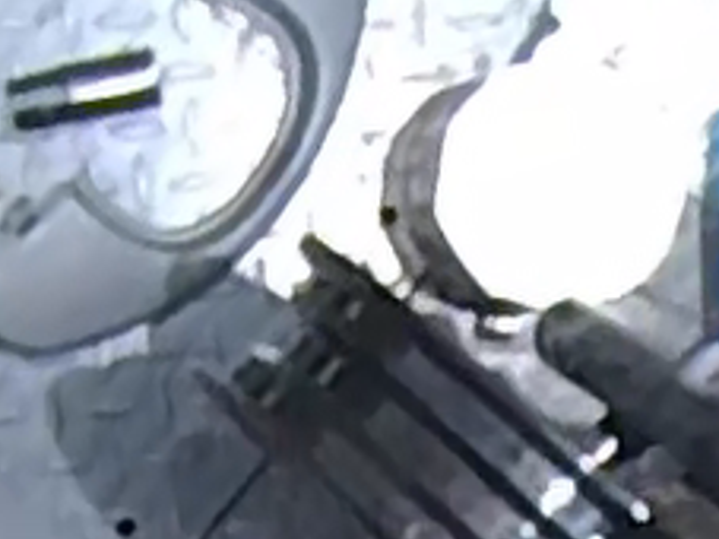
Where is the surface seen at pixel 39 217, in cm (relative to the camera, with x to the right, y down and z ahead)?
(-17.4, -2.8, 110.1)

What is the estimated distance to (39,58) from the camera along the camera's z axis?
3.650 feet

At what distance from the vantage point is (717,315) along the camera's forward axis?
1119 millimetres

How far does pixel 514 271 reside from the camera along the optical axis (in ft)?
3.337

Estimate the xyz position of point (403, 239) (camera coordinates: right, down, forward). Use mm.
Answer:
(24, -16, 1109)

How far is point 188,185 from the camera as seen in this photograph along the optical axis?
1.104 metres

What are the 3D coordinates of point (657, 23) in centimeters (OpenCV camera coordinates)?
(16.1, -13.2, 111.0)

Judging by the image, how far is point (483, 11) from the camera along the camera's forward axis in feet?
3.665

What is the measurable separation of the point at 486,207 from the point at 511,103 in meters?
0.067

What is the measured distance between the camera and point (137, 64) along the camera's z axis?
1.111 m

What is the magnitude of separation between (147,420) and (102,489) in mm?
45

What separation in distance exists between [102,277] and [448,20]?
0.234 meters

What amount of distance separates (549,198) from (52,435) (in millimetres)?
294

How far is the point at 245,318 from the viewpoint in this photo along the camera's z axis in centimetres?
110.2

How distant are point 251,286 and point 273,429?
0.920ft

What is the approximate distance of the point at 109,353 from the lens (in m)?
1.093

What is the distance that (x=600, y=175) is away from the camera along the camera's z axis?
1.067 meters

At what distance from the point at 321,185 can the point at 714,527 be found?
0.348 m
